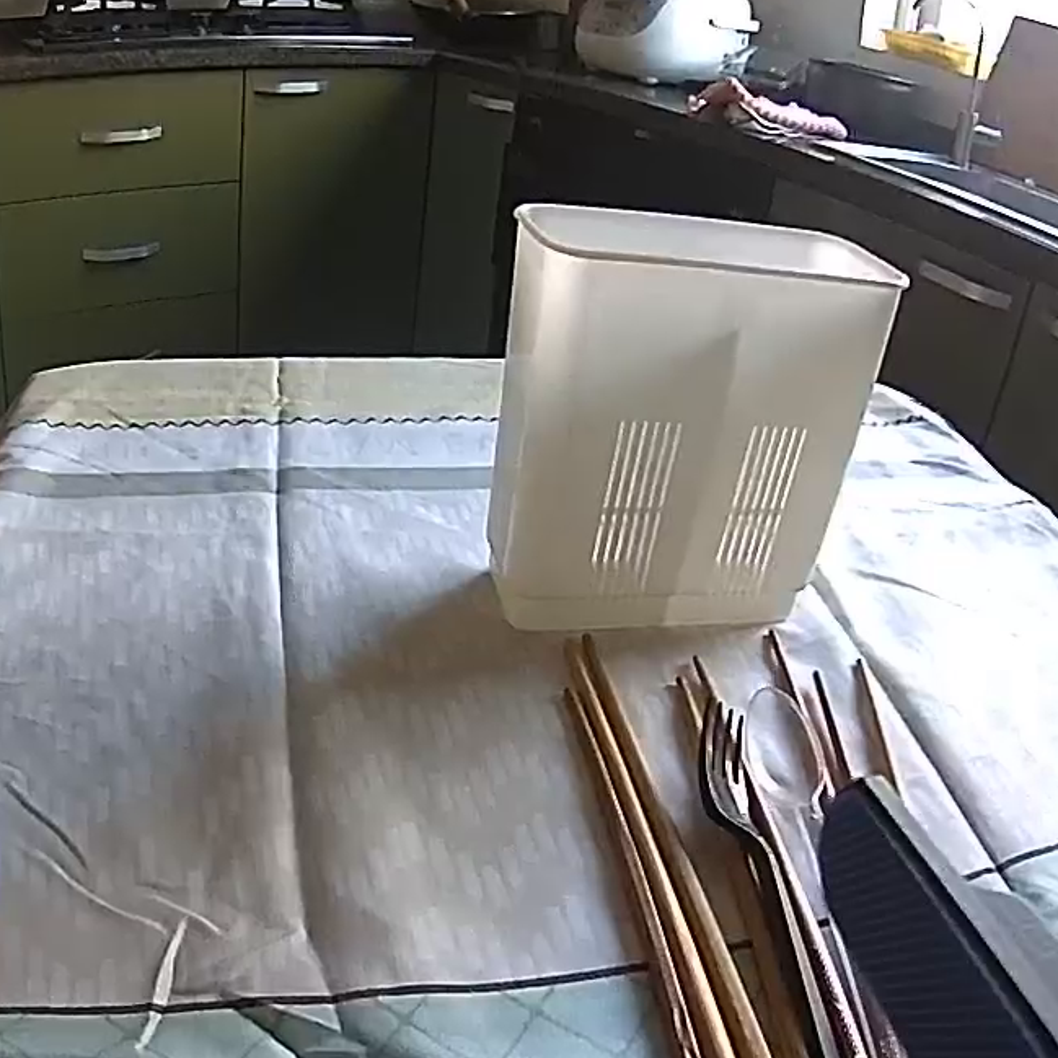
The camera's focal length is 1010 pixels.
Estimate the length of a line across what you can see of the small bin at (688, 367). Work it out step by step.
Real size: about 16.5 cm
Edges: (676, 624), (714, 220)
Apparent size = sqrt((714 - 676)^2 + (624 - 220)^2) = 406 px
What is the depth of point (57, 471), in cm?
47.7
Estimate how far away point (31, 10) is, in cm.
186.3
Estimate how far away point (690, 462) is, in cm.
36.1
